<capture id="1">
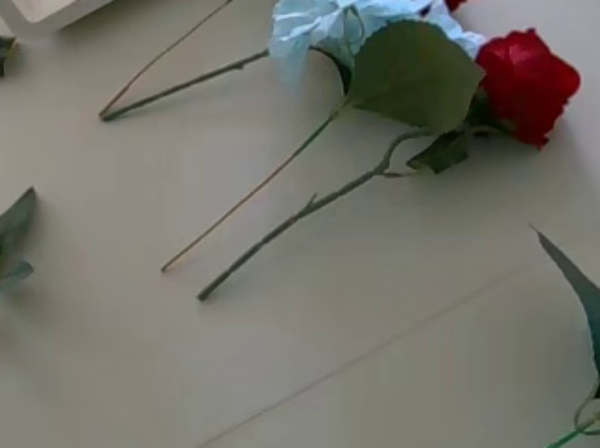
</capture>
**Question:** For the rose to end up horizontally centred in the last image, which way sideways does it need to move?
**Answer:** Left

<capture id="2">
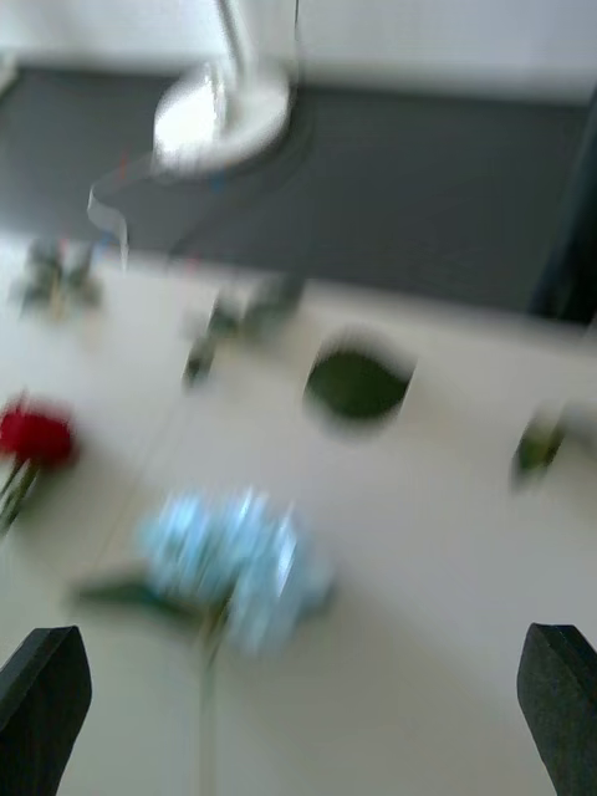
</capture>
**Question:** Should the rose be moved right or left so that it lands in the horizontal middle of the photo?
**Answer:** Right

